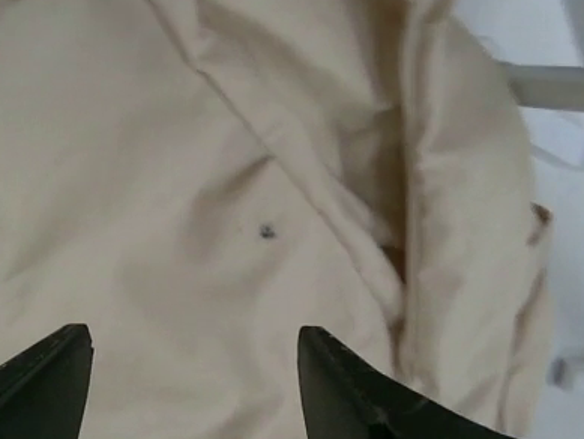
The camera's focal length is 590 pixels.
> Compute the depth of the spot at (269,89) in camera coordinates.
Roughly 314 mm.
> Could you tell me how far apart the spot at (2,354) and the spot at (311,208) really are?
Roughly 184 mm.
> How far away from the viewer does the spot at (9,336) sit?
Roughly 253 mm.
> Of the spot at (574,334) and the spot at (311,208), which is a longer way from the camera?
The spot at (574,334).
